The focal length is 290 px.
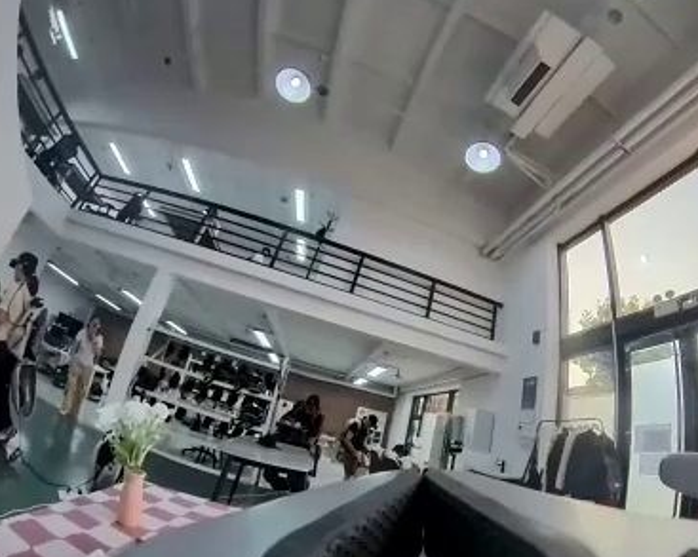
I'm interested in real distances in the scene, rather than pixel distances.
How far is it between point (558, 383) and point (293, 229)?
15.311 ft

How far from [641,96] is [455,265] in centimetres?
407.0

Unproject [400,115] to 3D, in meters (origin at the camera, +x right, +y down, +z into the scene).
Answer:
(0.835, -3.083, 5.116)

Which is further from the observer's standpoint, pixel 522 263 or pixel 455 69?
pixel 522 263

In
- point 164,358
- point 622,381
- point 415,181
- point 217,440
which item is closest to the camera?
point 622,381

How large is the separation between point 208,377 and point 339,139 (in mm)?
4800

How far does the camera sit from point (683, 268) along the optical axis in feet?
6.152

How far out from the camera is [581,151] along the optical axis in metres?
3.452

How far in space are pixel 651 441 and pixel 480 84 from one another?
533.8 cm

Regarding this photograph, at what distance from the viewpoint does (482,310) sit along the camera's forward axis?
4725 mm

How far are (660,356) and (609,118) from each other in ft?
11.393

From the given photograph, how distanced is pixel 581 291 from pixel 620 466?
2.513 metres

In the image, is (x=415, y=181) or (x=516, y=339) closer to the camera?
(x=516, y=339)

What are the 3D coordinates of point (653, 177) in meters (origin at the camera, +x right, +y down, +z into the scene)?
(3.891, -1.594, 2.506)

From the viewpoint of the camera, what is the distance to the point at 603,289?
9.659 ft

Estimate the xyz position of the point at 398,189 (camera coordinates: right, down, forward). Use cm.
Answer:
(91.9, -177.5, 559.9)

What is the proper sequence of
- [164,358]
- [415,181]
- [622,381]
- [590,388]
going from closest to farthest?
[622,381] → [590,388] → [164,358] → [415,181]

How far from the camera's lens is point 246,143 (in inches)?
219.73

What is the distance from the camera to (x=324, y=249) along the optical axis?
488.8 cm

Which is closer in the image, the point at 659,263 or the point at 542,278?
the point at 659,263

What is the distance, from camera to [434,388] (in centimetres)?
612.2

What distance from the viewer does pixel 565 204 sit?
367.2 cm

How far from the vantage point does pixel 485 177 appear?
16.734 feet
